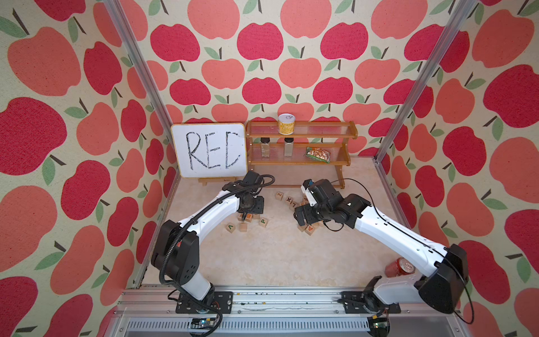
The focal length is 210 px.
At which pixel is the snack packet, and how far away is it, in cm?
(324, 154), 95.3 cm
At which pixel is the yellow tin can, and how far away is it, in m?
(286, 122), 0.881 m
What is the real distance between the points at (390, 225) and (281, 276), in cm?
49.6
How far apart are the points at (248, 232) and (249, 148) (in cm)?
40.0
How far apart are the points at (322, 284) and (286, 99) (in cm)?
83.0
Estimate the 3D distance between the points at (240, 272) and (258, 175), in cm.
41.2
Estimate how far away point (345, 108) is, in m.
1.04
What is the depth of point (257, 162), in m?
0.99
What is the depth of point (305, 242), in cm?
90.5
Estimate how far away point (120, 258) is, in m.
0.74
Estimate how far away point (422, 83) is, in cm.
88.7
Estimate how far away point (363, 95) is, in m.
0.98
